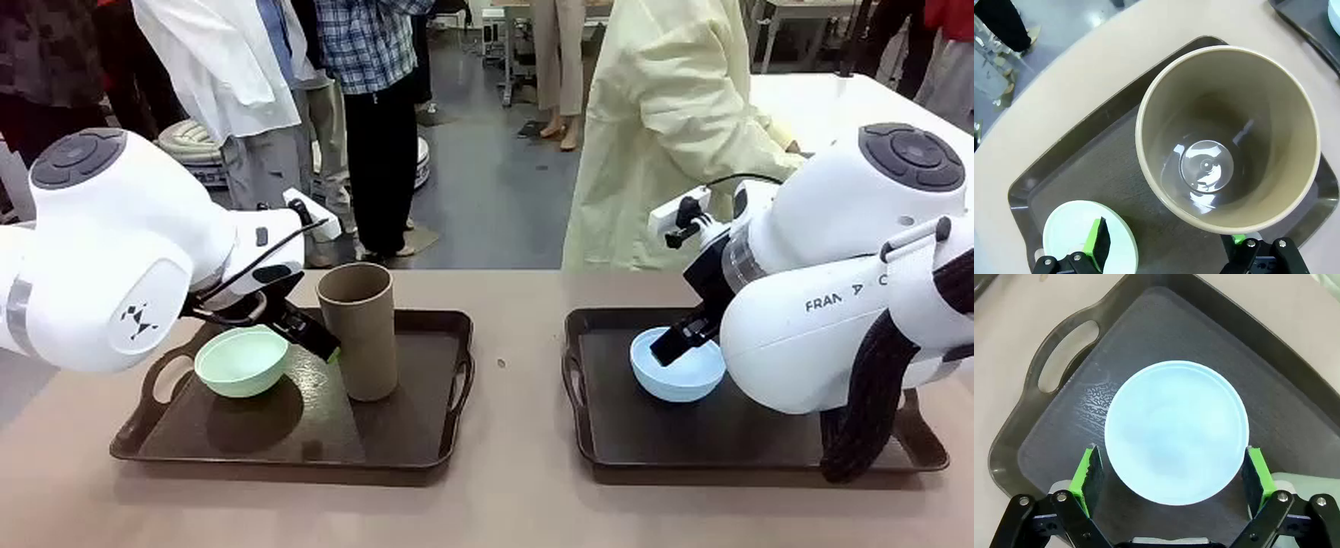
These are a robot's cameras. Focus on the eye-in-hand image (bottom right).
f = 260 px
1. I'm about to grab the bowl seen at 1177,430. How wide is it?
About 11.1 cm, judging by the image.
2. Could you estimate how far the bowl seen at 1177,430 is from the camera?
Depth: 19.4 cm.
